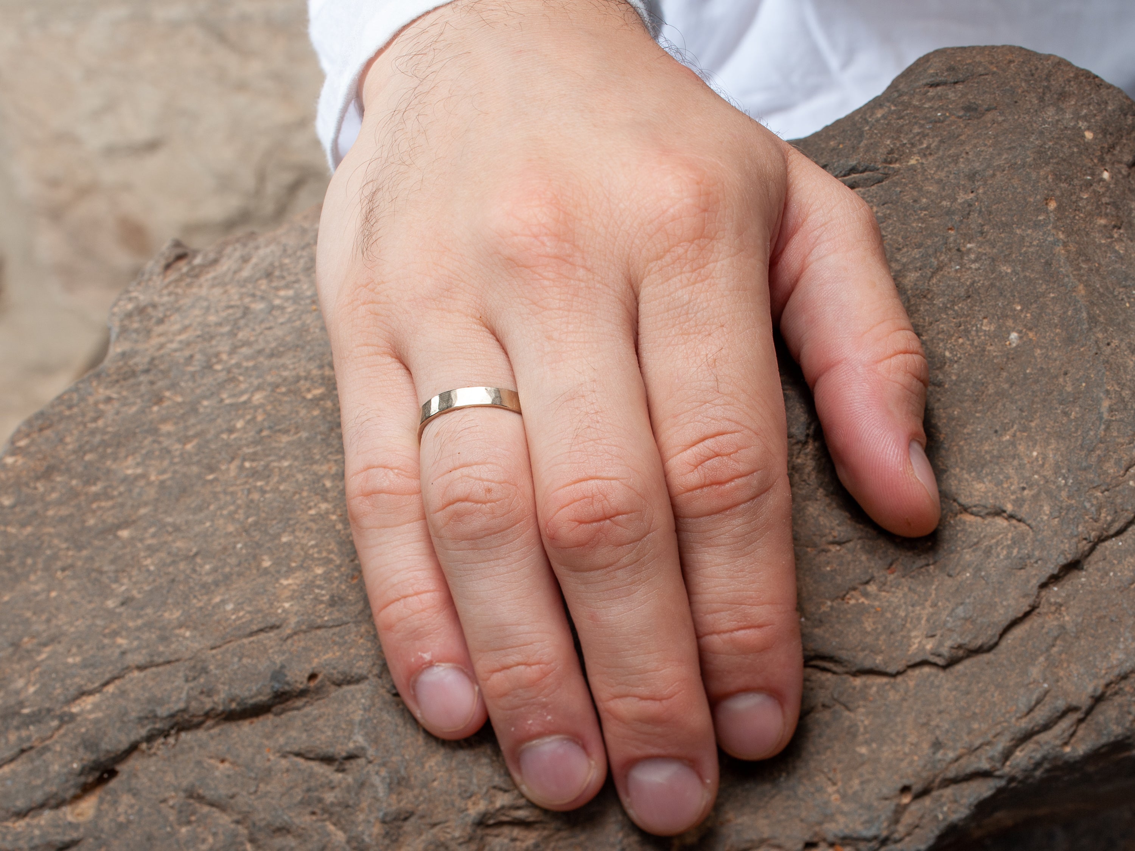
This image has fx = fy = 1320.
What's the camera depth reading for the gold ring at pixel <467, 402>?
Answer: about 264 millimeters
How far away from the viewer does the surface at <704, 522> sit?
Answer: about 255 millimeters
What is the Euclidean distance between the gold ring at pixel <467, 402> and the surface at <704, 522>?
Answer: about 53 millimeters
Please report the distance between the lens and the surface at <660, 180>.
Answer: about 269 millimeters
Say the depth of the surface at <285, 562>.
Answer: about 296 millimeters
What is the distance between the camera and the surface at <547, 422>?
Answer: about 256 millimeters
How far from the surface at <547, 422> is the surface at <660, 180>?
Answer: about 56 millimeters
